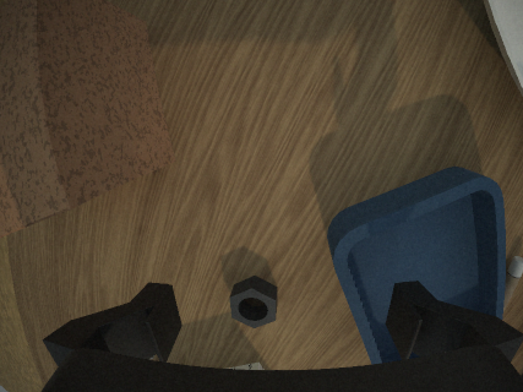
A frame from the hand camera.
Operator: How much farther forward along the gripper's pointing direction is the nut near x=251, y=311 than the fingertips in millimetres? Leave out the unit.
Robot: 38
Operator: How much farther forward along the gripper's pointing direction is the tray near x=421, y=250 than the fingertips in millimetres? Leave out the unit.
Robot: 36
Operator: How much farther forward along the gripper's pointing direction is the surface at x=262, y=289 than the fingertips in millimetres? Leave out the unit.
Robot: 33
Operator: How much farther forward along the gripper's pointing direction is the surface at x=22, y=245 than the fingertips in millimetres? Leave out the unit.
Robot: 52
Operator: How much farther forward along the gripper's pointing direction is the surface at x=388, y=261 than the fingertips in millimetres? Leave out the unit.
Robot: 37
Operator: On which side, left or right, of the fingers is the surface at x=262, y=289?
Robot: left
Operator: Is the tray near x=421, y=250 located on the left relative to the gripper in this image?
Robot: No.
